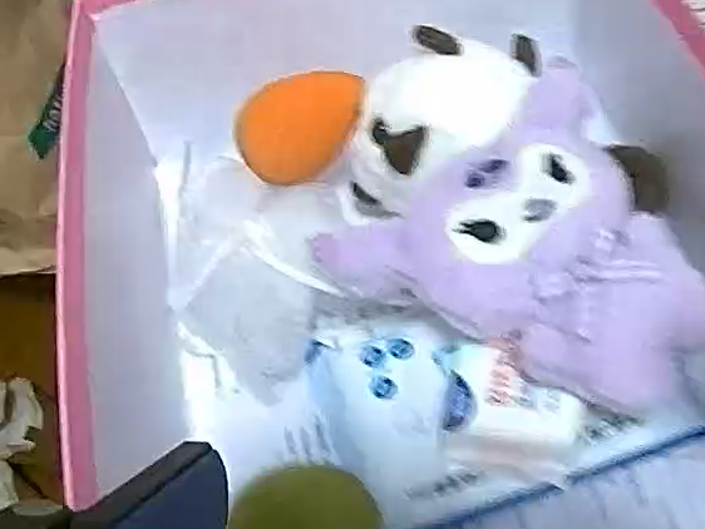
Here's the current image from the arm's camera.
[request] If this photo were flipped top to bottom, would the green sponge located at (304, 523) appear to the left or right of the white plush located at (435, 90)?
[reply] left
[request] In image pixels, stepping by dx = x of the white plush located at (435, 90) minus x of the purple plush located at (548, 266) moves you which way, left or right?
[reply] left
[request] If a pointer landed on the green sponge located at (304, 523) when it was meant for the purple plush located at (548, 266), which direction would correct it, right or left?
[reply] right
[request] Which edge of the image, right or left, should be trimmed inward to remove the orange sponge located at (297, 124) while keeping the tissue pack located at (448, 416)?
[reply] left
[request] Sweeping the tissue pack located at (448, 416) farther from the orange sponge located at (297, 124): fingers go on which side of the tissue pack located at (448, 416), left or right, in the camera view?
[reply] left
